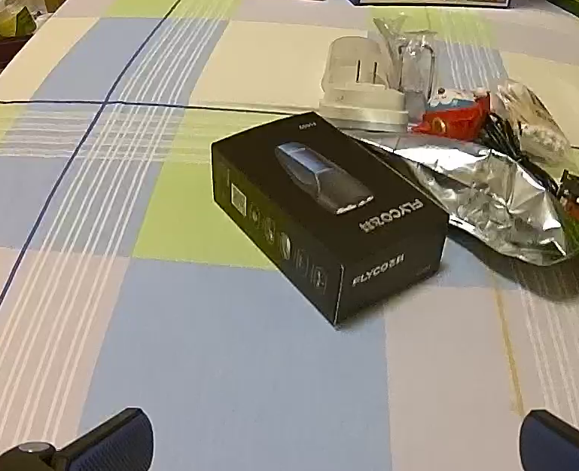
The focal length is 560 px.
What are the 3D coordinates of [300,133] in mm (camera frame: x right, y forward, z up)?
(7, 354, 65)

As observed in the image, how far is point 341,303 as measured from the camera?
0.287 metres

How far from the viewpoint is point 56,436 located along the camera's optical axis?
0.804ft

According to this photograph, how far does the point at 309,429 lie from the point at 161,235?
0.157 metres

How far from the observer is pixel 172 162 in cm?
40.2

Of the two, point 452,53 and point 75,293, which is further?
point 452,53

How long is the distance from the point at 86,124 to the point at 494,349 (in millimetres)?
348

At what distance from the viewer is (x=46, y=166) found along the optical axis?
39.3cm

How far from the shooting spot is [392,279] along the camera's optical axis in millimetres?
304

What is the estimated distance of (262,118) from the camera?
446 millimetres

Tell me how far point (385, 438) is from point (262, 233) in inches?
5.39

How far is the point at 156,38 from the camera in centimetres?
54.5

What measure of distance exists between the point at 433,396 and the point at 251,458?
9.7 centimetres

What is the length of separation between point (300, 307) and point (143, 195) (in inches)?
5.51

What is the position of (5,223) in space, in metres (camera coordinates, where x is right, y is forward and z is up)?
(-0.193, 0.349, 0.011)

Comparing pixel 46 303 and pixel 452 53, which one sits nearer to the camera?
pixel 46 303

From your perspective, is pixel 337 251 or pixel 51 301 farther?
pixel 51 301

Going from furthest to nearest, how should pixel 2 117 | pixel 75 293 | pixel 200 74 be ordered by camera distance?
pixel 200 74
pixel 2 117
pixel 75 293

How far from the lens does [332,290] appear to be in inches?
11.27

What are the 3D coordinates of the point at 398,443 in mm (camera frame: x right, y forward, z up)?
(51, 252, -99)

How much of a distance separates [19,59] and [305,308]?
1.366 ft

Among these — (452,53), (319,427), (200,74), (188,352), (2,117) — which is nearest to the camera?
(319,427)

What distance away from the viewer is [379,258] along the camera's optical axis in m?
0.286
